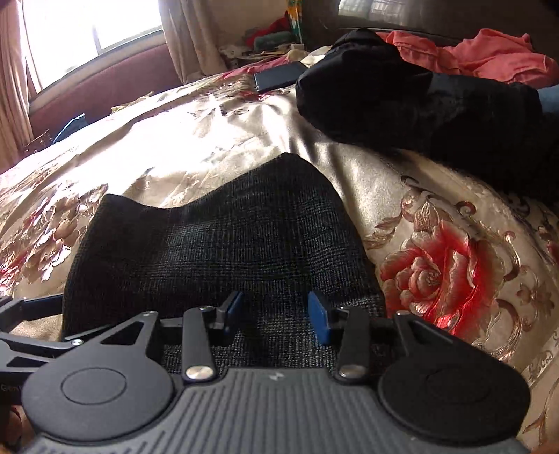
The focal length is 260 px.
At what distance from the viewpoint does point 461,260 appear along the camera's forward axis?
0.486 ft

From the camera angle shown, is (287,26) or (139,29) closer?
(287,26)

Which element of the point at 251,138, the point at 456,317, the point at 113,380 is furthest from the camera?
the point at 251,138

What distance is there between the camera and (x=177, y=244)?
0.182 m

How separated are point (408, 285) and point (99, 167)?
54.3 centimetres

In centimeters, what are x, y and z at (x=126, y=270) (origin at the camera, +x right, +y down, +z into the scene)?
(-10.9, 2.7, 16.8)

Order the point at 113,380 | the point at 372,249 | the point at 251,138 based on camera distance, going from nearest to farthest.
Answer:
the point at 113,380, the point at 372,249, the point at 251,138

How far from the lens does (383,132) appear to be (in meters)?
0.242

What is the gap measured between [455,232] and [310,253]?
114 mm

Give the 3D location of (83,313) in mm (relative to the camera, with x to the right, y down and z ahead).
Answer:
(-133, 55, 138)

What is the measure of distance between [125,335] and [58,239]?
334mm

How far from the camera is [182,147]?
382mm

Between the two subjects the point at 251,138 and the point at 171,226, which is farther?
the point at 251,138

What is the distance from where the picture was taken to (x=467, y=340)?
4.59 inches

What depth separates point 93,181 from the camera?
14.92 inches

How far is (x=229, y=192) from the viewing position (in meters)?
0.203

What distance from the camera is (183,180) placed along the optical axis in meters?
0.294

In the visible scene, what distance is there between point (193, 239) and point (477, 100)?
0.277m

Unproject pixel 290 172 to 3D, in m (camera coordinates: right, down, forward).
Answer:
(0.012, -0.049, 0.204)

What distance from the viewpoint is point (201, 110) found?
0.500m

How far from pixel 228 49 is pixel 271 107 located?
1620 millimetres

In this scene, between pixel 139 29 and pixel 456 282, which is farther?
pixel 139 29

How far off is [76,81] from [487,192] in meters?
2.527
